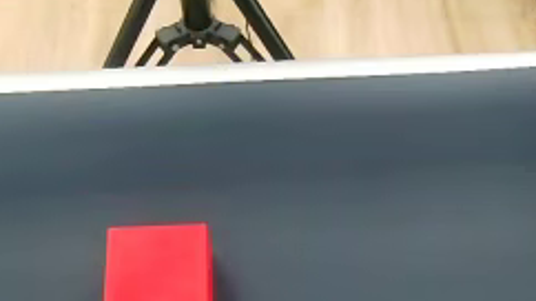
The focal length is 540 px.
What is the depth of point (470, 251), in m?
0.20
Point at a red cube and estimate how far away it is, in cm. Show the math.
Position in the image: (160, 262)
Edge pixels: (105, 286), (211, 281)
Apparent span = √((211 − 105)² + (286 − 281)²) = 106 px
Actual span ≈ 3.1 cm
Depth = focal length × actual span / apparent span = 540 × 3.1 / 106 = 15.8 cm
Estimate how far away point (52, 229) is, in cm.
19.7
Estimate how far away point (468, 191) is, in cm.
20.5
